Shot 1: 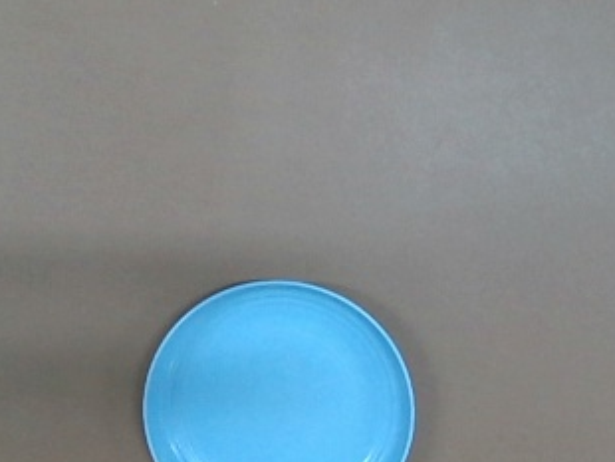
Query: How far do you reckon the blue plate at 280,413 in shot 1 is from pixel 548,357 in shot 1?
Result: 203 mm
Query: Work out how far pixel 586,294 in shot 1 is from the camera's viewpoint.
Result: 560 mm
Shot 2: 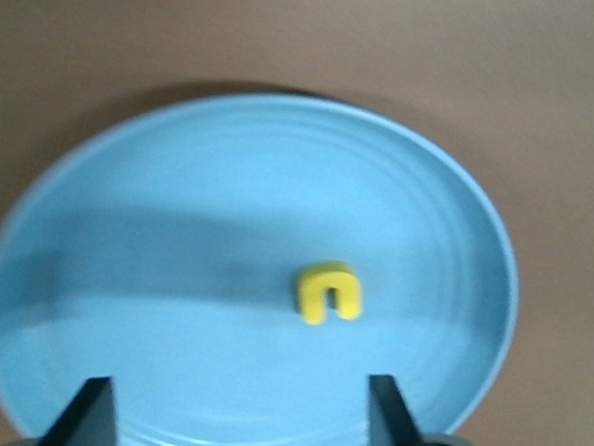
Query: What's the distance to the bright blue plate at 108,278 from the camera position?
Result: 201 mm
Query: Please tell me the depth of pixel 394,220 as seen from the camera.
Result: 204 mm
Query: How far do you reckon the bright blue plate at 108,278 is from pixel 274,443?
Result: 115 mm
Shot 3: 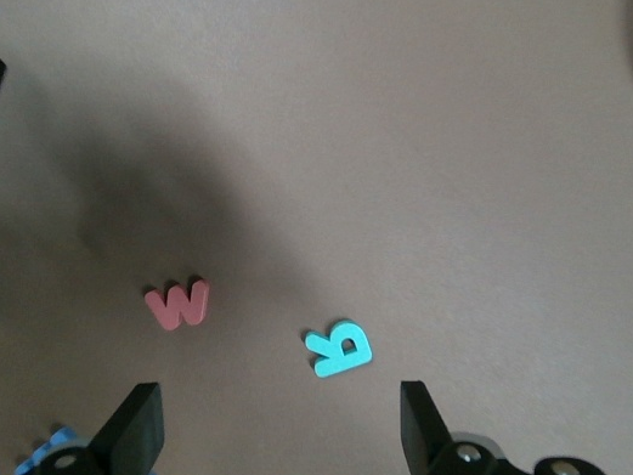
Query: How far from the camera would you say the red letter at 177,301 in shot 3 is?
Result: 271 mm
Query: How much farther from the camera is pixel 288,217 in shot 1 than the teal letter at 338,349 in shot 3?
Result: 293 mm
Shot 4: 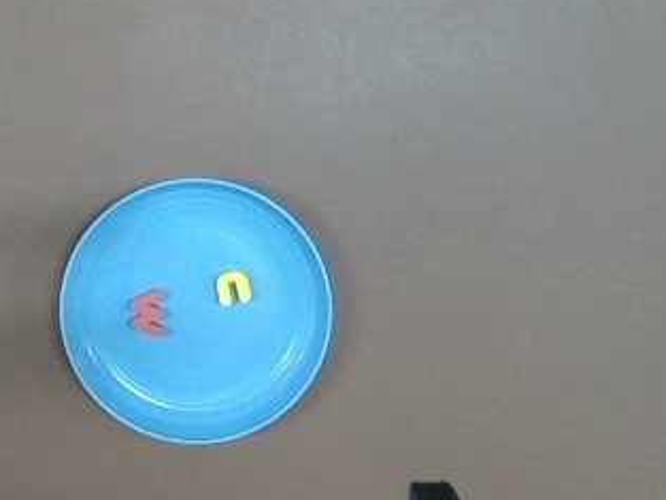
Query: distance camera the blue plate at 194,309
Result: 611 mm
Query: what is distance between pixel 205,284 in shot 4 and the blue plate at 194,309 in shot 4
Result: 21 mm
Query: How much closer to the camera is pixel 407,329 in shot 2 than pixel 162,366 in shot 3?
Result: 46 mm
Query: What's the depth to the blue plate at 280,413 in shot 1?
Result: 571 mm
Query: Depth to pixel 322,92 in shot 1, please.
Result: 558 mm
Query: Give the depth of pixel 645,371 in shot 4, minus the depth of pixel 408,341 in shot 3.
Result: 388 mm
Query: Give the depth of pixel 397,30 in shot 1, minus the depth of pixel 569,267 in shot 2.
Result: 317 mm
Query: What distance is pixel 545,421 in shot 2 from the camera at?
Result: 283 mm
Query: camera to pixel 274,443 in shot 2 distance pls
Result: 255 mm
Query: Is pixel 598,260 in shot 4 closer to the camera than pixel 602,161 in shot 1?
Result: no
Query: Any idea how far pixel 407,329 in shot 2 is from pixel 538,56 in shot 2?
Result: 118 mm
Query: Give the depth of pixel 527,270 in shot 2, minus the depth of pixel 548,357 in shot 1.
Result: -330 mm
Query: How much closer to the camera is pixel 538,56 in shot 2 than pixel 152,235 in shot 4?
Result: 407 mm
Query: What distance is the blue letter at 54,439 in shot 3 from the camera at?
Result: 270 mm
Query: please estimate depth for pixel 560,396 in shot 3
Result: 284 mm
